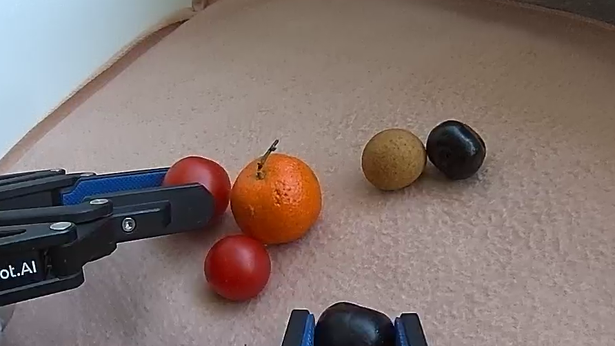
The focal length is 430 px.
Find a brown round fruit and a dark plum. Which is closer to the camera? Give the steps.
Brown round fruit: pixel (393, 158), depth ≈ 16.7 cm
Dark plum: pixel (354, 344), depth ≈ 11.5 cm
Compare the depths: 11.5 < 16.7
Answer: dark plum
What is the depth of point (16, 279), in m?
0.091
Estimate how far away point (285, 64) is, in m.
0.260
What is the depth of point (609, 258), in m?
0.139
